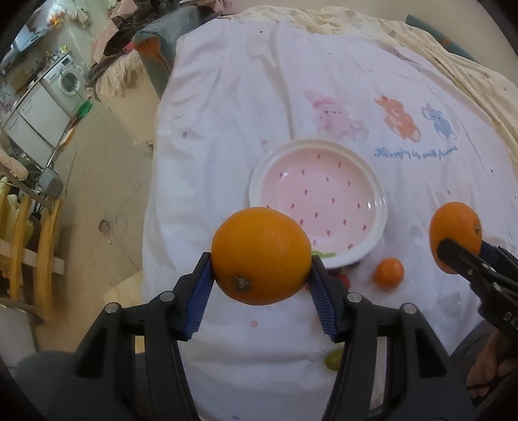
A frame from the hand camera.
What gripper opening do I need for the orange at (261, 250) (centimeters)? 5.4 cm
If you measured from the camera, would the orange at (261, 250) or the plate at (317, 181) be closer? the orange
